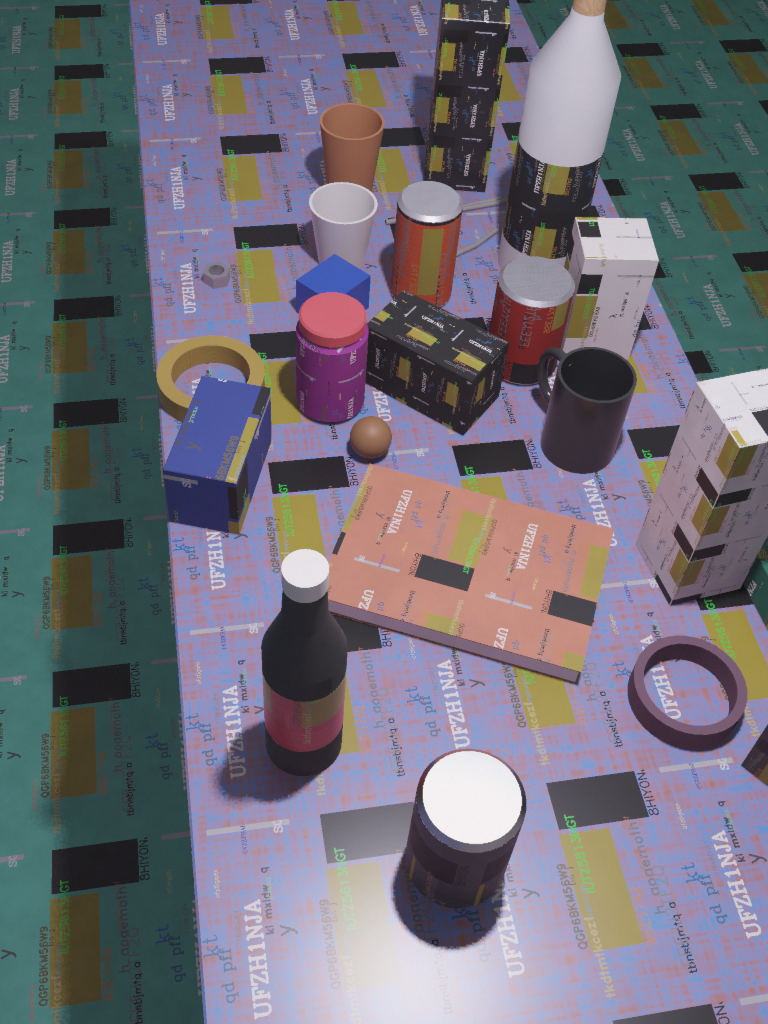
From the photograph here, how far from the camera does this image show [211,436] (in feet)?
3.307

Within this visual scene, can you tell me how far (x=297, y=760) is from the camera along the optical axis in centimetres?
87.1

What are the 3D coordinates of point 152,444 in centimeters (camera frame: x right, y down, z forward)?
(-44.6, -13.0, 223.1)

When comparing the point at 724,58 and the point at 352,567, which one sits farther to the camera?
the point at 724,58

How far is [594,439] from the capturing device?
1.065 metres

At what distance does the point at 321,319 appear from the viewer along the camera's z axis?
41.26 inches

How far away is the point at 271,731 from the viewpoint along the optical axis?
2.816ft

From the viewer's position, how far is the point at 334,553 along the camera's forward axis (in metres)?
1.002

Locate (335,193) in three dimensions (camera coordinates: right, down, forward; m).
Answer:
(-0.052, -0.343, 1.248)

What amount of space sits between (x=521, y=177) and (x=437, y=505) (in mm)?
376

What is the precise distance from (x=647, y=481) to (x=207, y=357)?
0.449 m

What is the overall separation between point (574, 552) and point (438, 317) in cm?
27.0

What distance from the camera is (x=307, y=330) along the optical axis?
3.418ft

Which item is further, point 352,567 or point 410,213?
point 410,213

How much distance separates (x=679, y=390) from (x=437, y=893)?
1.960ft

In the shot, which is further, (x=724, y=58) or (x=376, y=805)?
(x=724, y=58)

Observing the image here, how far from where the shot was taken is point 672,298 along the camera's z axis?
2.592 meters
